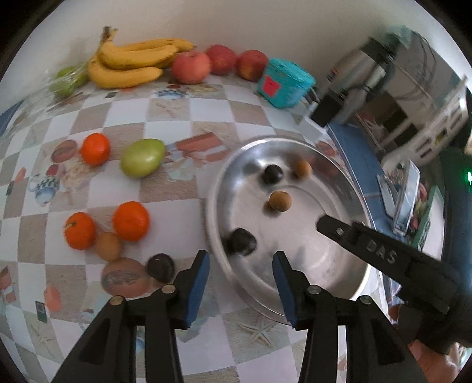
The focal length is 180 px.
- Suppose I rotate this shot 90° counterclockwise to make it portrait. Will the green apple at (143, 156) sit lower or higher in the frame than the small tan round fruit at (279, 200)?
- lower
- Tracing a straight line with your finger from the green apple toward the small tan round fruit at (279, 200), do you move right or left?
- right
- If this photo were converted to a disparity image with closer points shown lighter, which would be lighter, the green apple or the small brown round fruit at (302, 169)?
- the green apple
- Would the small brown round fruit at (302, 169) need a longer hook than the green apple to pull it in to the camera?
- yes
